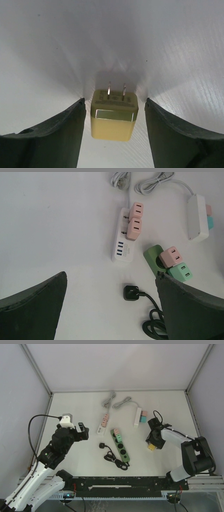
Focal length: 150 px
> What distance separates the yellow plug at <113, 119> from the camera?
13.3 cm
